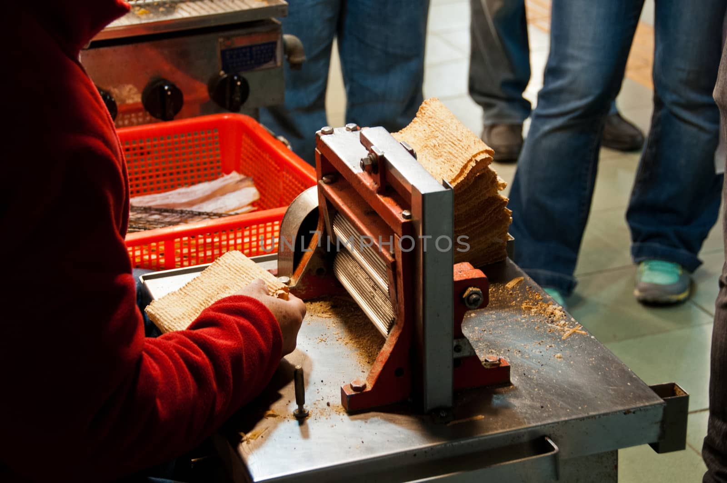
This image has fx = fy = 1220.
### Does the sneaker at x=661, y=282 have a width larger than 0.16 m?
No

### camera to the orange plastic basket distance pls
Report lengths in m. Number only.
2.39

### Determine the distance from the brown leather shoe at x=621, y=134 to the stack of squid sheets at x=465, y=179. Report lengths in m. Number only.
1.84

